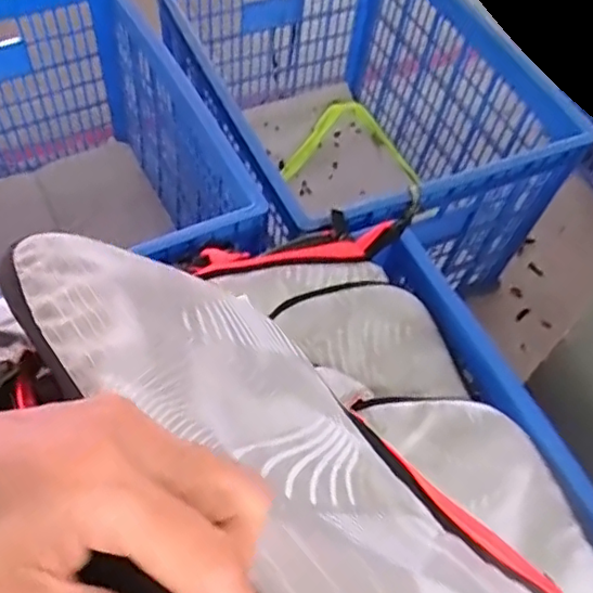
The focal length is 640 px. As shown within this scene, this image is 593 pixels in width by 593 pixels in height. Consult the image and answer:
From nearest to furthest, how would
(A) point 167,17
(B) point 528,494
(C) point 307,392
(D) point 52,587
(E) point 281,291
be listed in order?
(D) point 52,587, (C) point 307,392, (B) point 528,494, (E) point 281,291, (A) point 167,17

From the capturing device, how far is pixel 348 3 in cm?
166.0

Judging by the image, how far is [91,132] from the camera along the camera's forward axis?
1.696 m

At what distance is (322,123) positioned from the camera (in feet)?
5.908

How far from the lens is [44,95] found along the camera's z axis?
1.530 meters

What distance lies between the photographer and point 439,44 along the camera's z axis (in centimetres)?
154.8

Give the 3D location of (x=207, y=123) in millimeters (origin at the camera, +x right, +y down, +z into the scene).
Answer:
(-176, -339, 1257)

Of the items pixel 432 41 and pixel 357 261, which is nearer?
pixel 357 261

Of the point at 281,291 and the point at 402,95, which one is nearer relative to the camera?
the point at 281,291

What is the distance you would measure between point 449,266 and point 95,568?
1308mm

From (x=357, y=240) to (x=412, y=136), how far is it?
0.816 m

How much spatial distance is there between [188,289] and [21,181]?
141.2cm

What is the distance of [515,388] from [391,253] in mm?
278

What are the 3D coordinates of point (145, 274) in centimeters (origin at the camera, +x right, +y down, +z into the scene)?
(-10.1, -1.5, 42.4)

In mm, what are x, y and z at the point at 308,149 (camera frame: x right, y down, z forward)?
(29, -400, 1769)

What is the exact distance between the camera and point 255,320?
1.726 ft

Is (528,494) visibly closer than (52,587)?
No

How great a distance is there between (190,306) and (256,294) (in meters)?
0.477

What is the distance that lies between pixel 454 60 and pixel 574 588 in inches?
45.81

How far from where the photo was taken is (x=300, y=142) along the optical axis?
6.027ft

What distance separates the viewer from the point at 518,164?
3.949 feet

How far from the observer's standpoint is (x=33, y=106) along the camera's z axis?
1542 mm

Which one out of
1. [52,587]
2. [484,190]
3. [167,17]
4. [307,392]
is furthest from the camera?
[167,17]
